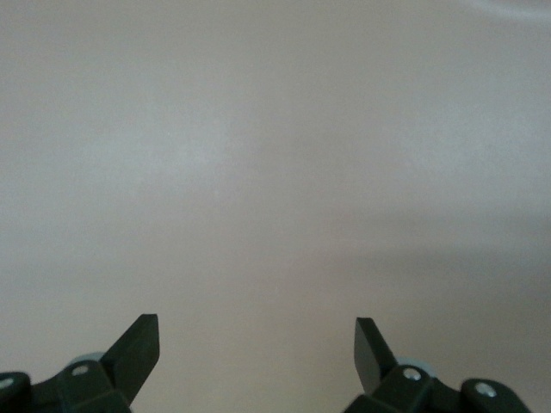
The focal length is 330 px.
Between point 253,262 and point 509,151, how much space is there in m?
0.509

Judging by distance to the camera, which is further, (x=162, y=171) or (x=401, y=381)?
(x=162, y=171)

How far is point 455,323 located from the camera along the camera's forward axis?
624mm

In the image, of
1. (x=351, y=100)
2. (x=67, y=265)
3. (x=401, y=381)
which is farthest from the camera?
(x=67, y=265)

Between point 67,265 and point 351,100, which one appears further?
point 67,265

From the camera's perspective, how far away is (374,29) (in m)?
0.587

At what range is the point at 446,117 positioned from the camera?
59.6 cm

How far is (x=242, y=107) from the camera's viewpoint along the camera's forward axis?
0.605 meters

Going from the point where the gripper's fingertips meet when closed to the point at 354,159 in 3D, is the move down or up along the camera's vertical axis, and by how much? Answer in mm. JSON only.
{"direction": "up", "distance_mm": 154}

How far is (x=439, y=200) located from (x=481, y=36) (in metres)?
0.296

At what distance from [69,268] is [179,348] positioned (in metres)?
0.264

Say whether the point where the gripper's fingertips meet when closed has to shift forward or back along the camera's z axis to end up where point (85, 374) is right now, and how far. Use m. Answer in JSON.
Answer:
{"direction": "back", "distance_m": 0.062}

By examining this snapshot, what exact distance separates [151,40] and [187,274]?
43.5 cm

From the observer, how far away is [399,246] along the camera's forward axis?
617 mm

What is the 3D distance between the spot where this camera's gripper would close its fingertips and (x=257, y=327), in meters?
0.501

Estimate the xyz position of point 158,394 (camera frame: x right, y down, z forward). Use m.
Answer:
(-0.236, 0.365, 0.655)

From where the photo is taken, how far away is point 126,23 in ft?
1.963

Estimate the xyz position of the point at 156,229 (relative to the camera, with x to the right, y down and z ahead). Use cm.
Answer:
(-23.0, 3.6, 62.8)

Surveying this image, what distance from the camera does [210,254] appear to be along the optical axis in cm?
62.9

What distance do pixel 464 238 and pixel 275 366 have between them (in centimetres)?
43.1

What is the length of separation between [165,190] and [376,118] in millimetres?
409

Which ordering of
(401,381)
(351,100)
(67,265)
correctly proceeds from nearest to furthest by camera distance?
(401,381), (351,100), (67,265)

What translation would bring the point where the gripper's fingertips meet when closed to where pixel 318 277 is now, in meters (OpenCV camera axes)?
(0.087, 0.064, 0.462)

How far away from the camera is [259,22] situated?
1.942 feet

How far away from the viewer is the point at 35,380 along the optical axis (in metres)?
0.658

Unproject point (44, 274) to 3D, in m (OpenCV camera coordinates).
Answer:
(-0.454, 0.126, 0.641)
